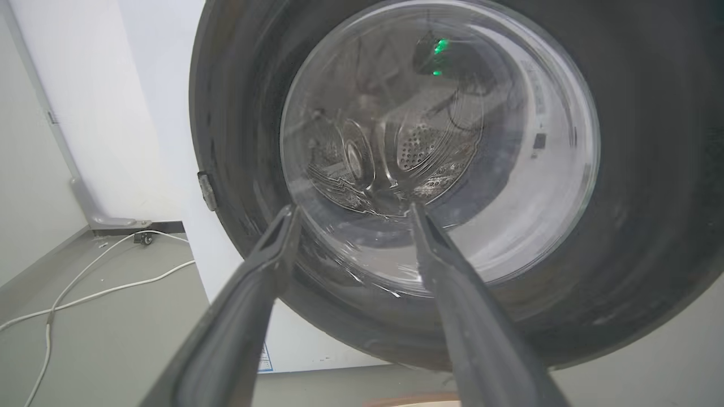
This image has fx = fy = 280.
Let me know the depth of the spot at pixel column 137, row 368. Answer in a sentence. The z-distance from the camera to the spot at pixel column 137, row 368 is 590 mm.
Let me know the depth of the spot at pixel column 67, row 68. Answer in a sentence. The z-distance from the camera to the spot at pixel column 67, row 68 is 771 mm.
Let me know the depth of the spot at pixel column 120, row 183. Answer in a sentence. The z-distance from the camera to the spot at pixel column 120, row 183 is 952 mm.
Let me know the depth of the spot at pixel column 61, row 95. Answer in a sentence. The z-distance from the camera to the spot at pixel column 61, row 95 is 803 mm.
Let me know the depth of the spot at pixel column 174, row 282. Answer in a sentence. The z-distance from the camera to the spot at pixel column 174, row 282 is 829 mm.
